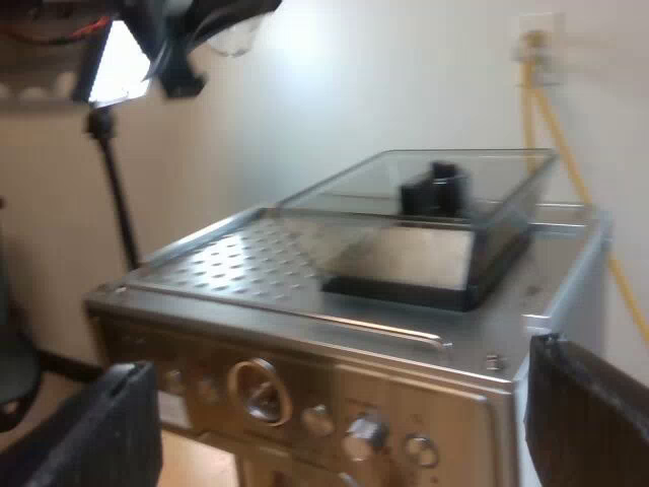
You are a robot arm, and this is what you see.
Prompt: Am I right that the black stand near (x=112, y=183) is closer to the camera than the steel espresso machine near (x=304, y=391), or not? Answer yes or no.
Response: No

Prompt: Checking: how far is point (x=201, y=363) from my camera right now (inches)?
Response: Approximately 14.8 inches

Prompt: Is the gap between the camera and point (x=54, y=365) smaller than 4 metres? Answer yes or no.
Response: Yes

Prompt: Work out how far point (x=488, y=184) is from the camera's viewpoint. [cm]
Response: Approximately 43.7 centimetres

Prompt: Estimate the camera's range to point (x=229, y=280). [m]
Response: Approximately 0.422 metres

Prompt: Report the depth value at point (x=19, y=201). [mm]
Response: Approximately 2063 millimetres

